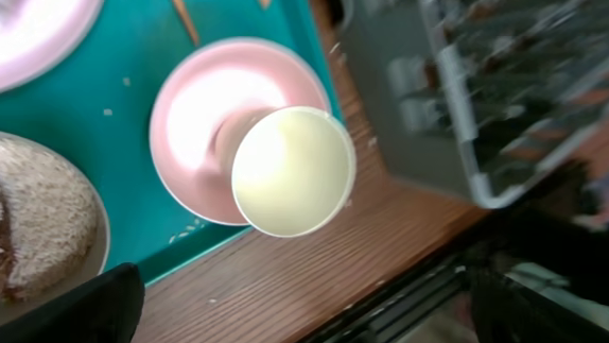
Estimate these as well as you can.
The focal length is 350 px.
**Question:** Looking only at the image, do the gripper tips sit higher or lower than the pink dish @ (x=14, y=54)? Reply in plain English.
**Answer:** The gripper tips are lower in the image.

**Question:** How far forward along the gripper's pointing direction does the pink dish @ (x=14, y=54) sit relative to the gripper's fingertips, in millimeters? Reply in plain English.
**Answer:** Something like 124 mm.

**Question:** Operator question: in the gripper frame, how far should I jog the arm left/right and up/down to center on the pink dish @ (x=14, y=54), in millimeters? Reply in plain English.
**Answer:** Shift 162 mm left and 42 mm up.

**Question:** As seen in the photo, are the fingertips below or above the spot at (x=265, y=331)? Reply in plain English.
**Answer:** The fingertips appear above the spot at (x=265, y=331) in the photo.

